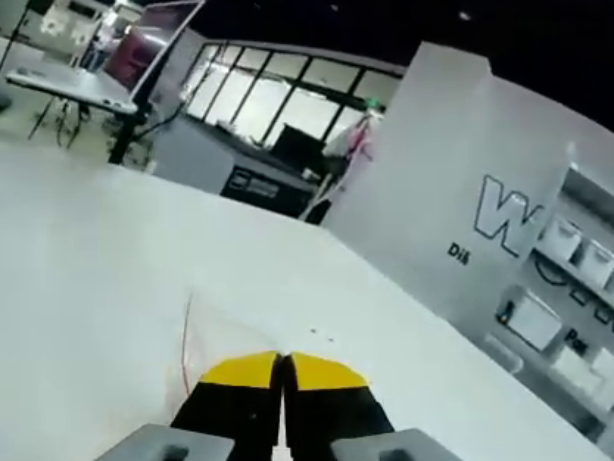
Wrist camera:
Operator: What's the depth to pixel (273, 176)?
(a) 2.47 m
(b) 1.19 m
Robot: a
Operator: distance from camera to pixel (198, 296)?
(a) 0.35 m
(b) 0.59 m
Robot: a
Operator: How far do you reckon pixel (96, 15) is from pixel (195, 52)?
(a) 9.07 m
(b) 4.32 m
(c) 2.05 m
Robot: c
